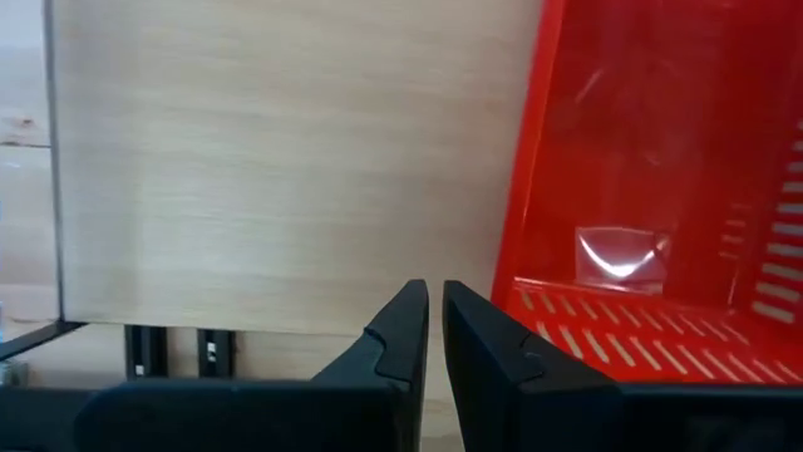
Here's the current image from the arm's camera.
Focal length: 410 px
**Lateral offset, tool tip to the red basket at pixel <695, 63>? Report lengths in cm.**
Something like 10.4 cm to the right.

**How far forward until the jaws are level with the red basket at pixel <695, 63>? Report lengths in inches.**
Looks like 3.0 in.

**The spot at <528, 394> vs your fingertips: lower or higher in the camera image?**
In the camera image, the spot at <528, 394> appears lower than the fingertips.

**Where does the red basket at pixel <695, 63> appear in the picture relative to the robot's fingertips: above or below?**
The red basket at pixel <695, 63> appears above the robot's fingertips in the picture.

